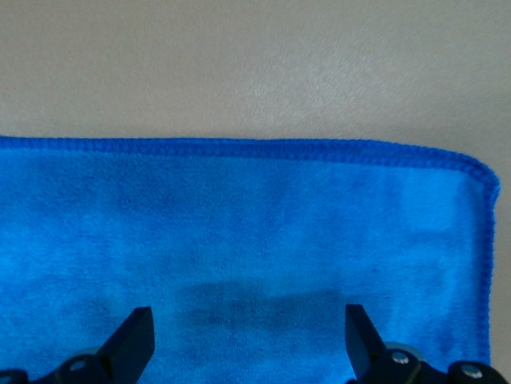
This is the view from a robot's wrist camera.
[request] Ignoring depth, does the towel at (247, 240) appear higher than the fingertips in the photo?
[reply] Yes.
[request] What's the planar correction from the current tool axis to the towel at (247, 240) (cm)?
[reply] 0.1 cm left, then 3.7 cm up.
